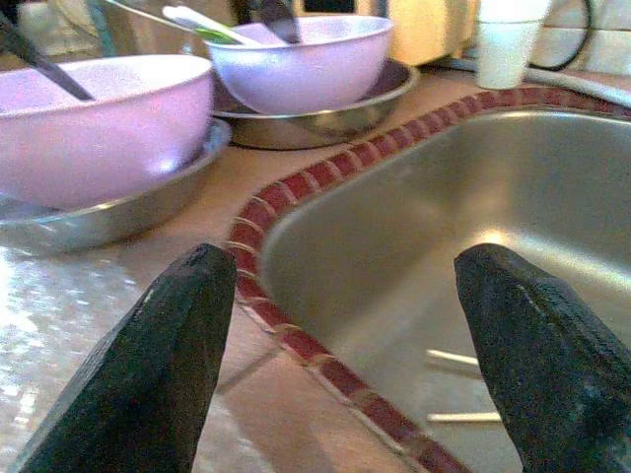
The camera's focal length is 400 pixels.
Query: Work out how far the point at <523, 148> is from the camera's viewpoint. Use cm. Just the number.
Result: 33.7
Query: Is the point at <289, 236> more distant from the camera than 46 centimetres? Reply YES or NO.
Result: NO.
Query: what is distance of the point at <548, 310> to the camera
Use cm. Just the number.
Result: 6.8
